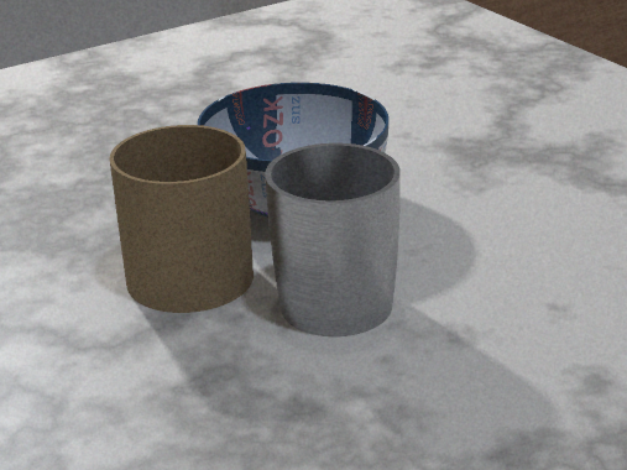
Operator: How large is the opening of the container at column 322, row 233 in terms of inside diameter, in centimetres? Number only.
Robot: 5.0
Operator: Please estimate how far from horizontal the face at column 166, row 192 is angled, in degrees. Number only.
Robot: 90
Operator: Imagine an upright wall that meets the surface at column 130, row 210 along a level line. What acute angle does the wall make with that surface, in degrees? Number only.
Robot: 0
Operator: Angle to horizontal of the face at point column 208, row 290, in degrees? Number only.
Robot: 90
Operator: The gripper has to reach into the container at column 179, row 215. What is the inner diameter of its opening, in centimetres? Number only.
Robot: 5.3
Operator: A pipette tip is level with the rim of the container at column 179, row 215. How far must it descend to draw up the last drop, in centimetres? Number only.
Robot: 5.3
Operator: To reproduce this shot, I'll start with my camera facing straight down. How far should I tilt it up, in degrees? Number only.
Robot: 61
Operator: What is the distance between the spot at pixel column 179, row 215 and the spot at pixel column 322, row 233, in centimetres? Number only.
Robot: 6.3
